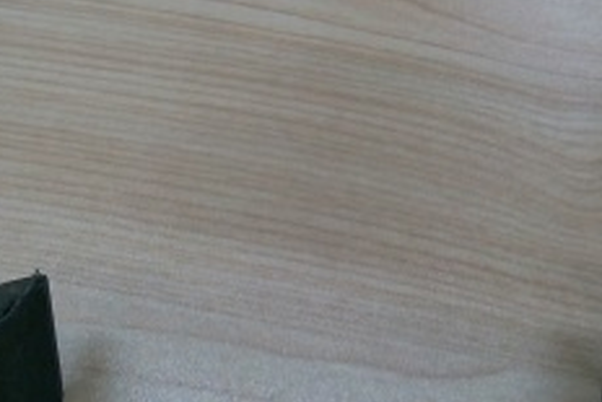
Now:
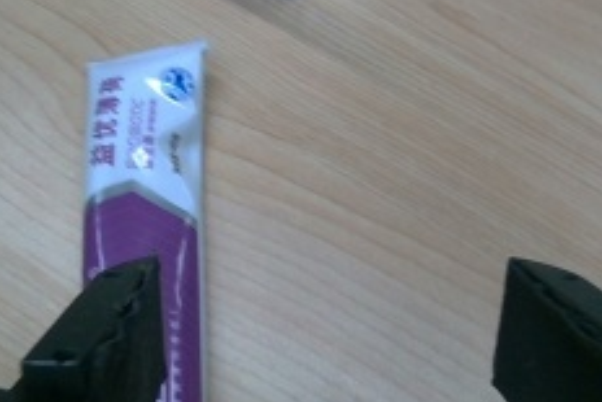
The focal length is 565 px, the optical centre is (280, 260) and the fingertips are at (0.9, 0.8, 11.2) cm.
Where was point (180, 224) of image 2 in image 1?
out of view
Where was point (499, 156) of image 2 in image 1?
[63, 117]
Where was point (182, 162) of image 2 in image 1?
out of view
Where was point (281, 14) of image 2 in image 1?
out of view
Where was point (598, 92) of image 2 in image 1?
out of view
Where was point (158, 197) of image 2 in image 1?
out of view
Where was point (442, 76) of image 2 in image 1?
out of view
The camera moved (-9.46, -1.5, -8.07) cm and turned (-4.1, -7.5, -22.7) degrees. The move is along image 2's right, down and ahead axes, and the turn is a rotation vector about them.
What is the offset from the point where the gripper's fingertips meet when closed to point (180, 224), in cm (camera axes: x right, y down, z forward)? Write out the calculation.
Match in image 1: out of view, so can't triangulate
Estimated depth ≈ 17.4 cm
Right of the camera = (x − centre x) × depth ÷ focal length = (180 − 280) × 17.4 ÷ 565 = -3.1 cm
Down from the camera = (y − centre y) × depth ÷ focal length = (224 − 260) × 17.4 ÷ 565 = -1.1 cm
Offset = (right, down, depth) − fingertips = (-3.1, -1.1, 17.4) − (0.9, 0.8, 11.2) = (-4.0, -1.9, 6.2) cm
Between the fingers? no
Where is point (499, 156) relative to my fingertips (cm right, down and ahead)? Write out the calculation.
Match in image 1: (63, 117)
Lens distortion: small
Without the rotation = (63, 117) rotated by (4.1, 7.5, 22.7) degrees = (216, 21)
Disparity in x = 216 − 499 = -283 px
Pixels from centre = 216 − 280 = -64 px
Depth = (focal length × move right − pixels from centre × move ahead) ÷ disparity = (565 × (-9.46) − (-64) × (-8.07)) ÷ (-283) = (-5344.9 − 516.48) ÷ (-283) = -5861.38 ÷ (-283) = 20.7 cm
Right of the camera = (x − centre x) × depth ÷ focal length = (499 − 280) × 20.7 ÷ 565 = 8.0 cm
Down from the camera = (y − centre y) × depth ÷ focal length = (156 − 260) × 20.7 ÷ 565 = -3.8 cm
Offset = (right, down, depth) − fingertips = (8.0, -3.8, 20.7) − (0.9, 0.8, 11.2) = (7.1, -4.6, 9.5) cm
Between the fingers? no
